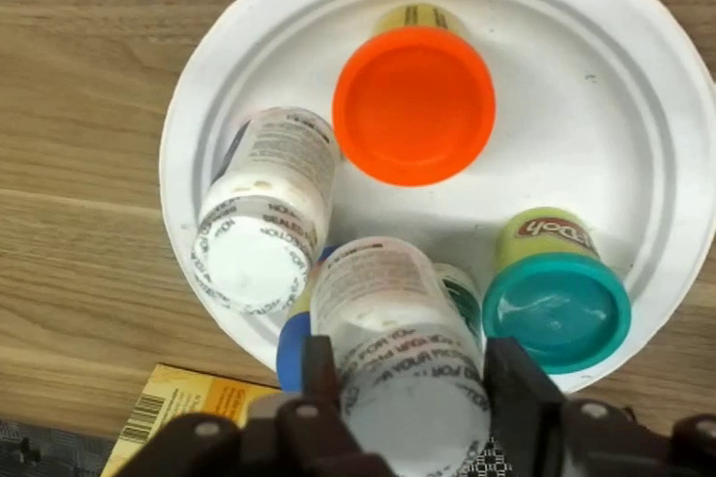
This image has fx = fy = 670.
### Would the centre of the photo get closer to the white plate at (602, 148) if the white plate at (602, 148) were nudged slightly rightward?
no

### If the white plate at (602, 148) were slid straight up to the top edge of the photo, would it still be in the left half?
no

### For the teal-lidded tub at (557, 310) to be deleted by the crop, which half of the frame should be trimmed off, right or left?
right

